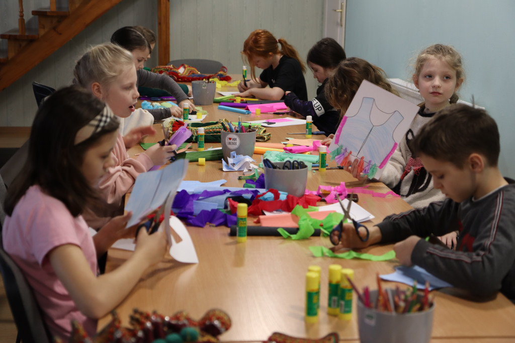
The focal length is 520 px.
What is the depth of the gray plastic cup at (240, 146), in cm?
203.9
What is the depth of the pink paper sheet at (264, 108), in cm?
324.0
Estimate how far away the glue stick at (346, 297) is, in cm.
96.3
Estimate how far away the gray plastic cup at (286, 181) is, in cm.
159.8
